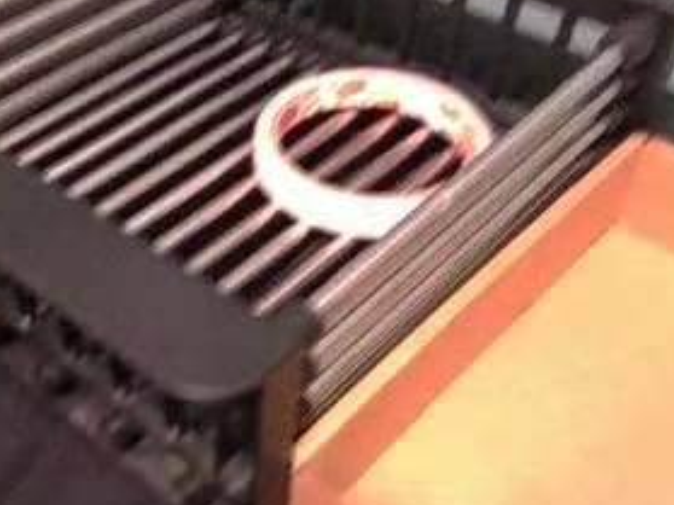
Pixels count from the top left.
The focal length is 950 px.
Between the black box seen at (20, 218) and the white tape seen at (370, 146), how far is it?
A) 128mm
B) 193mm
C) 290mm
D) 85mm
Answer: B
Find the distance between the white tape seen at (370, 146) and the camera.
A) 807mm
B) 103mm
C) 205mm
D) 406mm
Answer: D
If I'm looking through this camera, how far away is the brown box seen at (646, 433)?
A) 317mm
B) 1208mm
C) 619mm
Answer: A
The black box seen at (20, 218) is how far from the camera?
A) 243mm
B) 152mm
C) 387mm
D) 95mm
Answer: A
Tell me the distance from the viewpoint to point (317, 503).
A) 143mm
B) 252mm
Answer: B
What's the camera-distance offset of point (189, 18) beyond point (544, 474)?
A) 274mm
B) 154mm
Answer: B
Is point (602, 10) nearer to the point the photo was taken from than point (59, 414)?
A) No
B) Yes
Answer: A
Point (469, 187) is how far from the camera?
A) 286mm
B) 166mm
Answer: A
